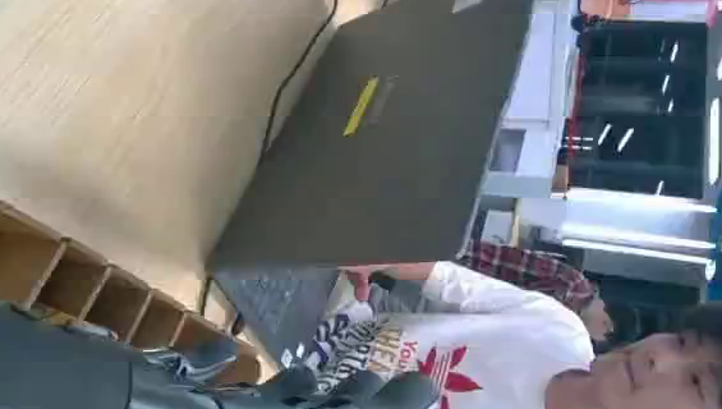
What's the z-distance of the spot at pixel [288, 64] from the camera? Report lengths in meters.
0.60m.
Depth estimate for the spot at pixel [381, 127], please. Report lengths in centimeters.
49cm.
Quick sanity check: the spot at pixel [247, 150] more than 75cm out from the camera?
No.
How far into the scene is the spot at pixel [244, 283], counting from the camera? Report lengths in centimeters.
55cm.
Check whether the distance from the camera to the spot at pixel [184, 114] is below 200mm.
No.
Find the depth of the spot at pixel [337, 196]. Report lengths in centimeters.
46cm.
